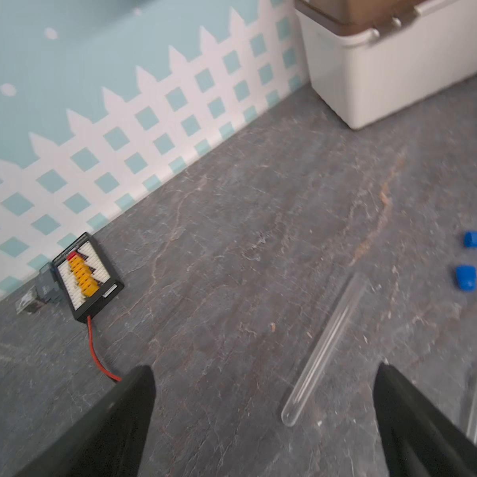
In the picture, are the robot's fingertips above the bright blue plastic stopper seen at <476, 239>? No.
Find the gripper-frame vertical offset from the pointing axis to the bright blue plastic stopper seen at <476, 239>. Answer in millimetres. Move the gripper 38 millimetres down.
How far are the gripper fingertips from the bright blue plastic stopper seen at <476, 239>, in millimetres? Distance is 274 millimetres.
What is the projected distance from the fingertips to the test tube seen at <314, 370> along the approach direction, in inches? I'd say 4.2 inches.
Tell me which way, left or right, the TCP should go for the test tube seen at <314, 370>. Confirmed: right.
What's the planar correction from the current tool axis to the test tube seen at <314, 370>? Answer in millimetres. Shift 49 millimetres right and 136 millimetres down.
